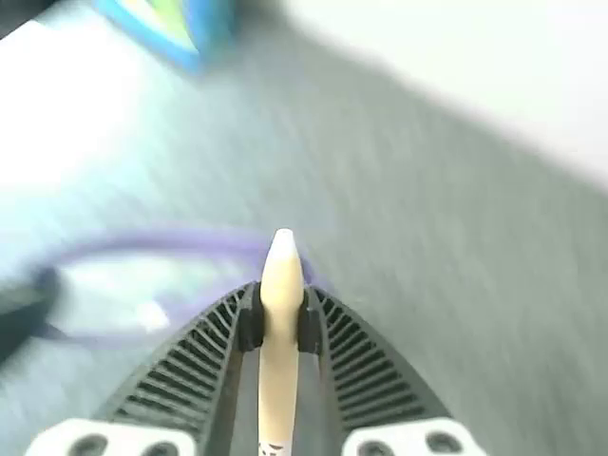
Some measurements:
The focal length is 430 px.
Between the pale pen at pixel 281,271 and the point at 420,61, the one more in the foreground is the pale pen at pixel 281,271.
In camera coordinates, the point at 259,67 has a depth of 550 millimeters.
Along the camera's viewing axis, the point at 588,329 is 368 millimeters out.
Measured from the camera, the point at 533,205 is 435 millimeters away.
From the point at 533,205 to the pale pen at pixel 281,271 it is 391 millimeters.
